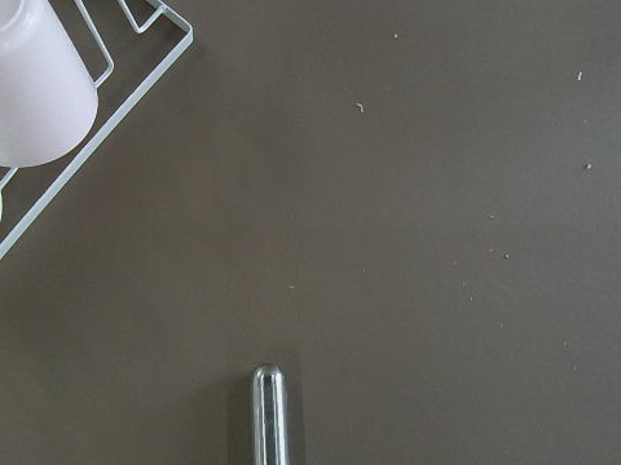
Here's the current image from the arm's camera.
> I need the actual distance from the spot at pixel <320, 301> to the spot at pixel <109, 439>, not the on-screen one. Answer in mm.
159
> Less than 200 mm from the camera: is that where the spot at pixel <109, 439> is?
No
> I want to know how far the spot at pixel <607, 163> is from the spot at pixel <49, 252>. Answer in mm.
405
> distance from camera to the spot at pixel <49, 252> (mm)?
386
> How far away from the viewer does the spot at pixel <320, 301> sit (mm)?
409
> Find the real distance, not the image one, between the spot at pixel <408, 240> and the spot at pixel <246, 168>. Answer in mm.
124
> Can you tell how far the spot at pixel <408, 240> is from the camera (mm)?
425
> How far into the scene is the spot at pixel <607, 163>, counting from the camera (mm)?
459
